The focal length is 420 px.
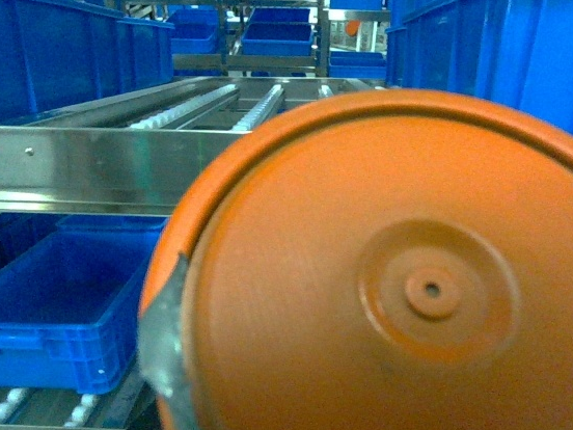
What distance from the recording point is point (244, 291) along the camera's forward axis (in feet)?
0.315

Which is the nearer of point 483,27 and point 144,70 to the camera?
point 483,27

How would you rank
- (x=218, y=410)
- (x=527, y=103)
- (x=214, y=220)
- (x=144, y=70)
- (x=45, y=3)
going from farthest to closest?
(x=144, y=70)
(x=45, y=3)
(x=527, y=103)
(x=214, y=220)
(x=218, y=410)

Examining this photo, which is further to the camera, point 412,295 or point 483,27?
point 483,27

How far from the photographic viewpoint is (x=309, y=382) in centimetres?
8.8

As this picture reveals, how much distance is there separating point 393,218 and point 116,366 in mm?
876

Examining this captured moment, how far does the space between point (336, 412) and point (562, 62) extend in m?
0.456

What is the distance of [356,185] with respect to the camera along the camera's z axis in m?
0.105

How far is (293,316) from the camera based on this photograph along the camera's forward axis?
9.3 centimetres

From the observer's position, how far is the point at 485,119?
0.112 meters

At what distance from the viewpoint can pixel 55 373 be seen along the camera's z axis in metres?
0.809

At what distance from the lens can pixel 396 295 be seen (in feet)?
0.296

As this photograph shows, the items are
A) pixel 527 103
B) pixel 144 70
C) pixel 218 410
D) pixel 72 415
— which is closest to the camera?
pixel 218 410

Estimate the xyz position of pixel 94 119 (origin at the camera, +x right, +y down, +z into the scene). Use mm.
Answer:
(-281, -139, 616)

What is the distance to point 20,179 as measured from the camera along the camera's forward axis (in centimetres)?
47.6

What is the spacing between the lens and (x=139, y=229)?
116.3 centimetres

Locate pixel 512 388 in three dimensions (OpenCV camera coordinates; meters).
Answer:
(0.047, 0.036, 0.085)

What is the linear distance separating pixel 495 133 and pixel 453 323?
0.055 meters

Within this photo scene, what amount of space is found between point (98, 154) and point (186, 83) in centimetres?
72.0

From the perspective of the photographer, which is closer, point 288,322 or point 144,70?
point 288,322

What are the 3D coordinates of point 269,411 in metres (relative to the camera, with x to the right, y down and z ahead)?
(-0.004, 0.041, 0.086)

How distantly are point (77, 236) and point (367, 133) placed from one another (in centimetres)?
120.8

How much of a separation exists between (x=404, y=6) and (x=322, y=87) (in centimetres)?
31.4
